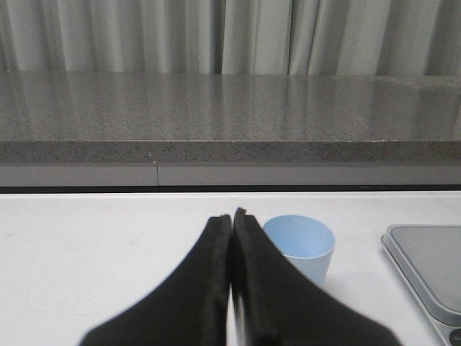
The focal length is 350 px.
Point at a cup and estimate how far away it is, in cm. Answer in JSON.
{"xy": [301, 238], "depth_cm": 40.3}
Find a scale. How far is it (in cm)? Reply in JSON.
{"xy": [425, 252], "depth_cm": 41.2}
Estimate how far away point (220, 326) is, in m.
0.07
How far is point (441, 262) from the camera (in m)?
0.40
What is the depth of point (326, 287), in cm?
40.9
